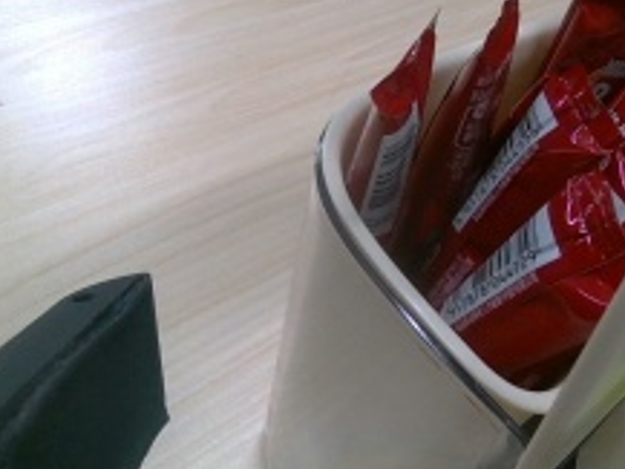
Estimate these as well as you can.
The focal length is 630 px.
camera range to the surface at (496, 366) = 4 inches
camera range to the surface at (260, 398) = 9 inches
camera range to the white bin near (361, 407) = 5 inches
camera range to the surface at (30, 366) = 3 inches
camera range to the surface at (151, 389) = 4 inches
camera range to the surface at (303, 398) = 6 inches
